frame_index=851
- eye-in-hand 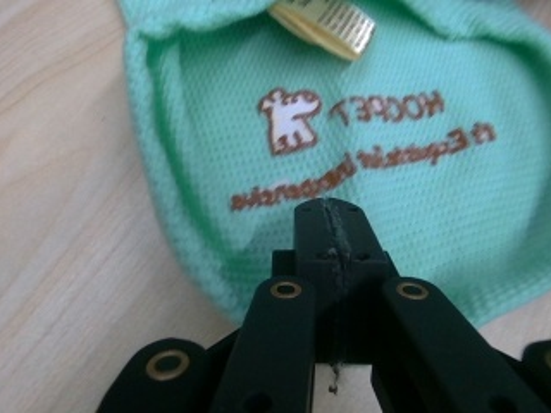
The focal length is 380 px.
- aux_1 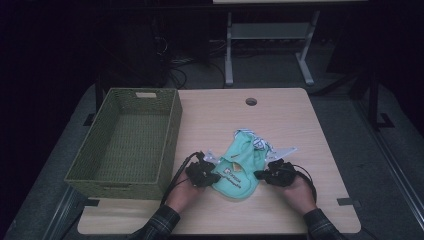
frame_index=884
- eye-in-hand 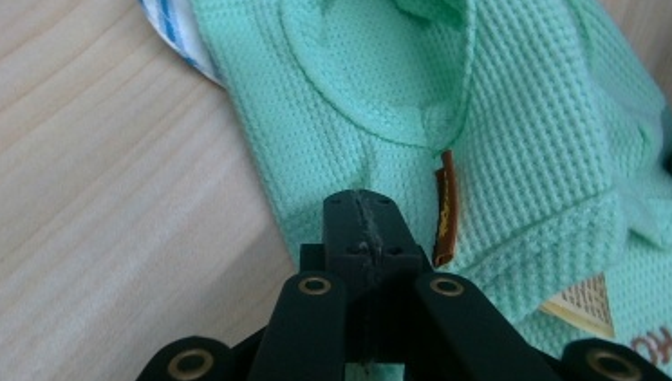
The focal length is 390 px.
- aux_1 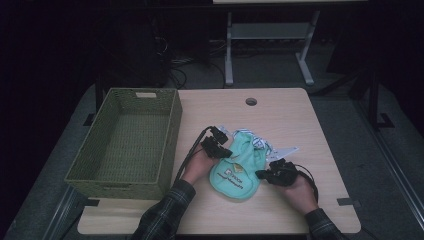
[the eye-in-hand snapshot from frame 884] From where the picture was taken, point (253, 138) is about 12.0 cm away.
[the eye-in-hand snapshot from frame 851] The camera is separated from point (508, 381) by 4.7 cm.
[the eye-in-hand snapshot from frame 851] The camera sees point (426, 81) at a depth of 13.5 cm.
